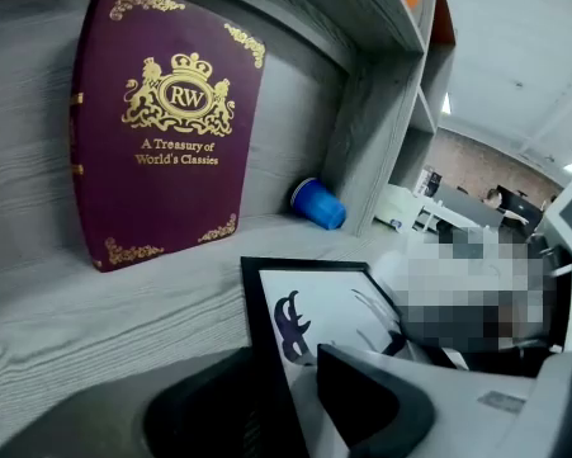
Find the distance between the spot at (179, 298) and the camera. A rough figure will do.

130 mm

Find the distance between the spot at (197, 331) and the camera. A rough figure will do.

109 mm

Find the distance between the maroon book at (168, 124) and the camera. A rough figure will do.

131 mm

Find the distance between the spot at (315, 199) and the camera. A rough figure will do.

325 mm

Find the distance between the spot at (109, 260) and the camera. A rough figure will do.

126 mm

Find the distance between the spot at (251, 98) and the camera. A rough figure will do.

178 mm

